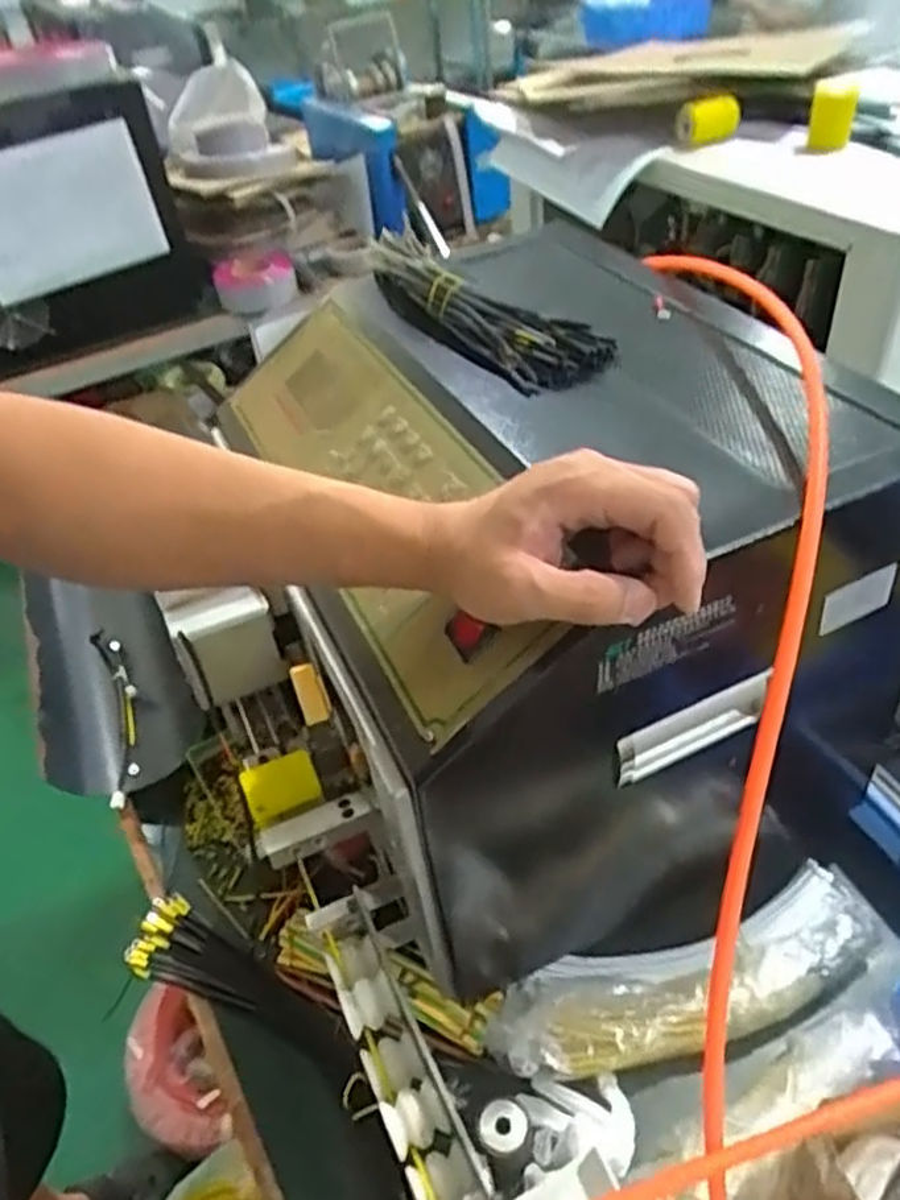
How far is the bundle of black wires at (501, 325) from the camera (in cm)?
61.8
